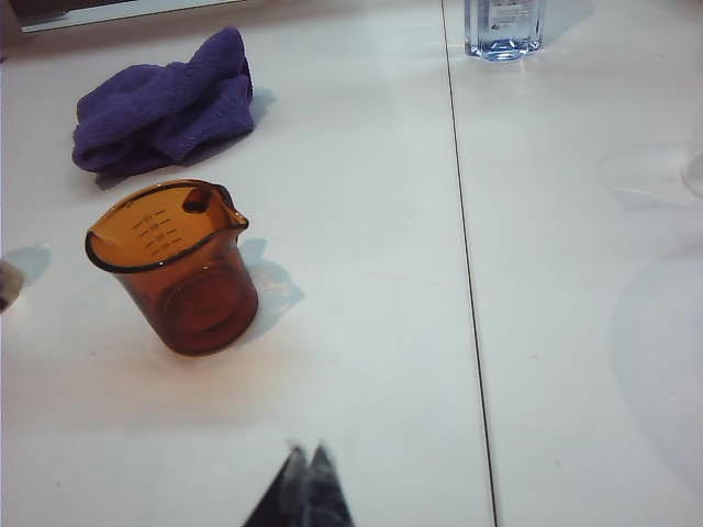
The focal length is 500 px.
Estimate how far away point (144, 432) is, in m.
0.209
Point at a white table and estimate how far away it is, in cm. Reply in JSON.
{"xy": [363, 331], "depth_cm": 22.9}
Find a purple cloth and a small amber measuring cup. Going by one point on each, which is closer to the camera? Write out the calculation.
Purple cloth: pixel (166, 108), depth: about 34.2 cm
Small amber measuring cup: pixel (174, 267), depth: about 19.3 cm
Depths: 19.3 < 34.2
Closer: small amber measuring cup
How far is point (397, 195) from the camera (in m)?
0.299
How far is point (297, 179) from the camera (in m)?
0.327
